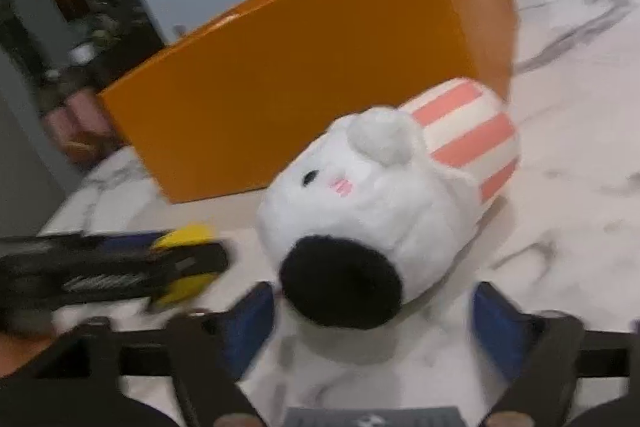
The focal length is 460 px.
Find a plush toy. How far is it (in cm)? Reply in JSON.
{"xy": [368, 218], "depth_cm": 12.7}
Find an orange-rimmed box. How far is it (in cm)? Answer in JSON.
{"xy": [415, 8], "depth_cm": 20.4}
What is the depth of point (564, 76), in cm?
27.7
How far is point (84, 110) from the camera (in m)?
2.508
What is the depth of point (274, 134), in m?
0.279
